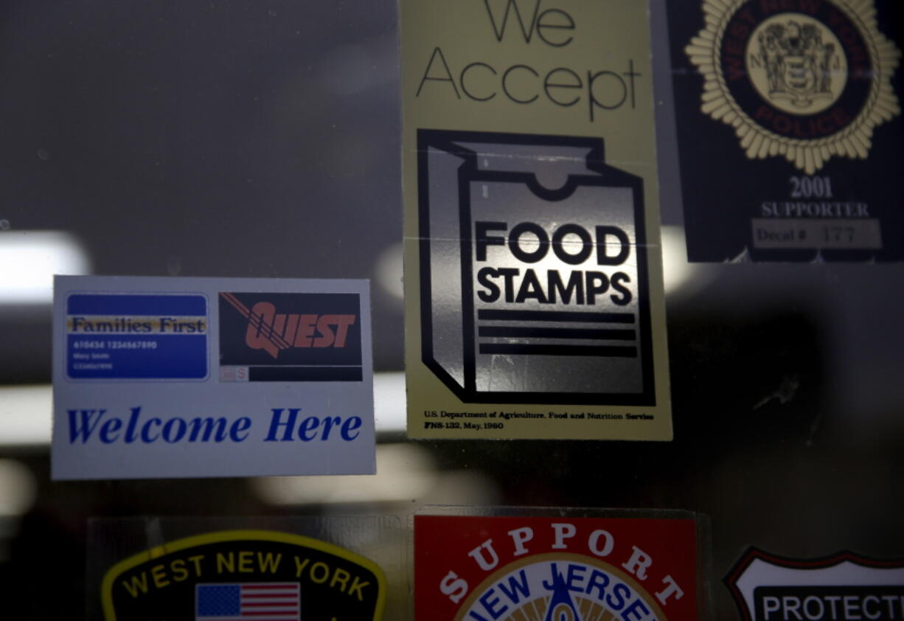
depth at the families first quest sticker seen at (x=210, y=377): 67.0 centimeters
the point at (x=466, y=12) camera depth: 72.6 centimeters
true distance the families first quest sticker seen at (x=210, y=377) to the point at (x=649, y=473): 17.6 centimeters
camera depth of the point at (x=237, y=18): 71.2 centimeters
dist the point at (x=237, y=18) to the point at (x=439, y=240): 12.2 centimeters
